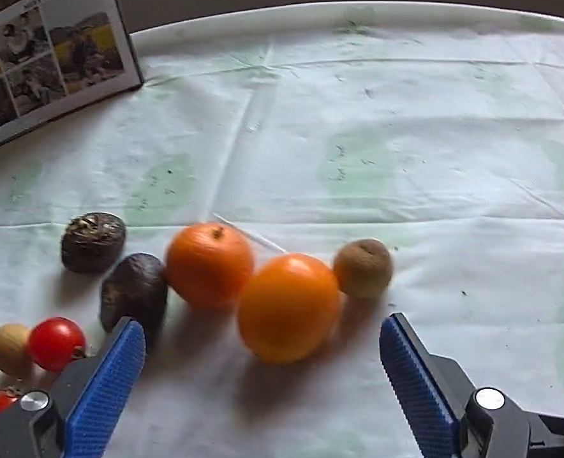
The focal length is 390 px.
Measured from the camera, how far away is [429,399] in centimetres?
7.8

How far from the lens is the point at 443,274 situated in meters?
0.17

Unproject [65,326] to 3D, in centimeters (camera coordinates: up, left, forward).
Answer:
(-4.7, 10.0, 15.9)

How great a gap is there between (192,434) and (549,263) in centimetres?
18.0

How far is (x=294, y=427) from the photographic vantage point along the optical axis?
13.5 cm

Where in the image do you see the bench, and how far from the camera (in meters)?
[489, 154], 0.218 meters

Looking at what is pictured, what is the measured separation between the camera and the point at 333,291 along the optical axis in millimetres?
147

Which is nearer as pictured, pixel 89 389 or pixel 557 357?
pixel 89 389

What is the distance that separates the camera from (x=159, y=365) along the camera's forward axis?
0.530 feet

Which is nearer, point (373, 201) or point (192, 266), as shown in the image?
point (192, 266)

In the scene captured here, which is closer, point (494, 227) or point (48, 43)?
point (494, 227)

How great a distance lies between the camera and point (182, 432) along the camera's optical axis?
13.9 cm

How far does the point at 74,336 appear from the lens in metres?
0.16

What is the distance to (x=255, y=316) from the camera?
0.466ft

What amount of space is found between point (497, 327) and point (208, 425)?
0.13 metres

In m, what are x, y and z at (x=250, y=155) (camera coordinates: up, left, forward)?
(0.047, 0.020, 0.252)

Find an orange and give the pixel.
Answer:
[288, 307]

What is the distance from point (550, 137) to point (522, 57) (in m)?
0.13

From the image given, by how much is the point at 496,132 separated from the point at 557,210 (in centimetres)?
7.5
